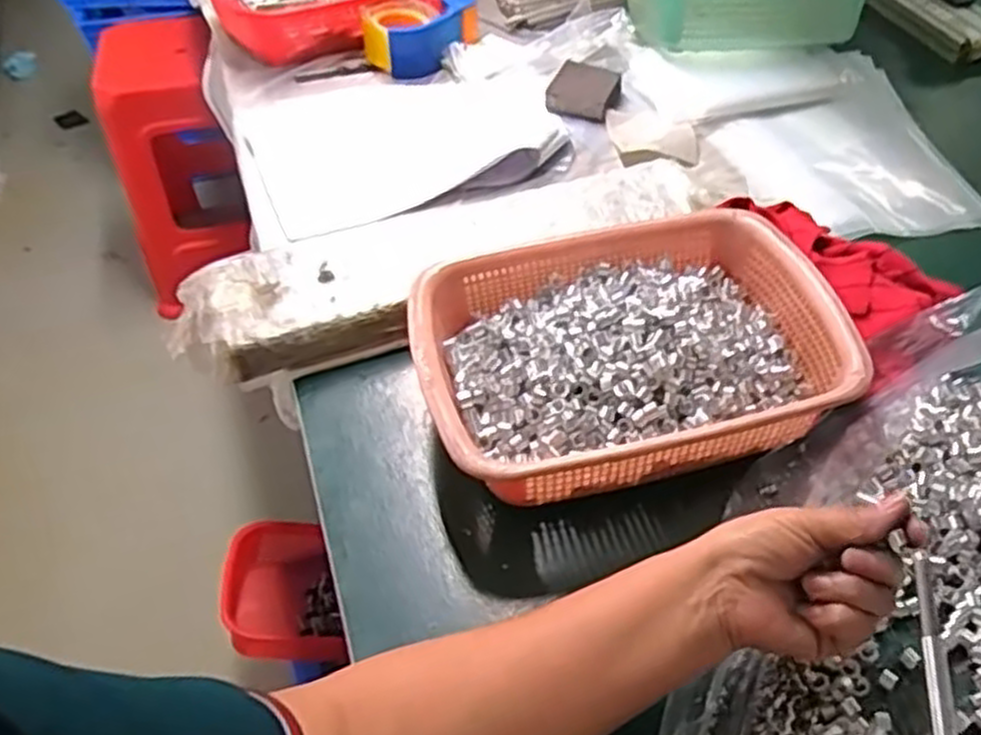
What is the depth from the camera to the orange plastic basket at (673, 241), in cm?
58.7
